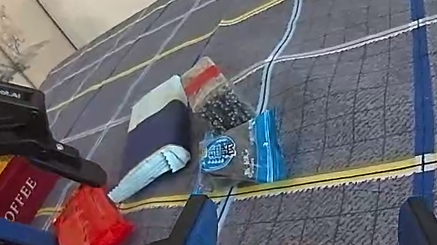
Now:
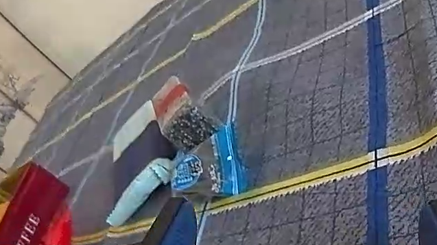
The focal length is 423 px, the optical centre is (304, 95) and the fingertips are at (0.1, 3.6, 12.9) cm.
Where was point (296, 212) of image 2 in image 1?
[335, 206]
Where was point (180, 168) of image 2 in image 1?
[211, 148]
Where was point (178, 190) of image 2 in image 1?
[206, 171]
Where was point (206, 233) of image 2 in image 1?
[230, 219]
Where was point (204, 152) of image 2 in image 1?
[238, 136]
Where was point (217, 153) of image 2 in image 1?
[253, 138]
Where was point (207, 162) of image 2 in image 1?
[241, 146]
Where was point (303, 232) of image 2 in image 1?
[341, 227]
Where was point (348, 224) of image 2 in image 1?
[390, 224]
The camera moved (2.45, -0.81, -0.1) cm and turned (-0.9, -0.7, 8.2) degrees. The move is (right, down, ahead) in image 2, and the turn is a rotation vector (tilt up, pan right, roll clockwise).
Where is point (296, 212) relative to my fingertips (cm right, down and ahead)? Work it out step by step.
In image 1: (335, 206)
Lens distortion: small
Without the rotation = (335, 206) rotated by (0.9, 0.7, -8.2) degrees = (355, 193)
Parallax in x = 355 − 296 = 59 px
Pixels from centre = 355 − 304 = 51 px
Depth = (focal length × move right − pixels from centre × move ahead) ÷ parallax = (423 × 2.45 − 51 × (-0.1)) ÷ 59 = (1036.35 − (-5.1)) ÷ 59 = 1041.45 ÷ 59 = 17.7 cm
Right of the camera ≈ -0.3 cm
Down from the camera ≈ 5.1 cm
From the fingertips = (right, down, depth) − fingertips = (-0.3, 5.1, 17.7) − (0.1, 3.6, 12.9) = (-0.4, 1.5, 4.8) cm
Between the fingers? no
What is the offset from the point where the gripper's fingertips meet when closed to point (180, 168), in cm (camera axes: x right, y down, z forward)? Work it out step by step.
In image 1: (211, 148)
Lens distortion: too large to triangulate
Estimated depth ≈ 21.6 cm
Right of the camera ≈ -6.6 cm
Down from the camera ≈ 3.9 cm
From the fingertips = (right, down, depth) − fingertips = (-6.6, 3.9, 21.6) − (0.1, 3.6, 12.9) = (-6.7, 0.3, 8.7) cm
Between the fingers? no
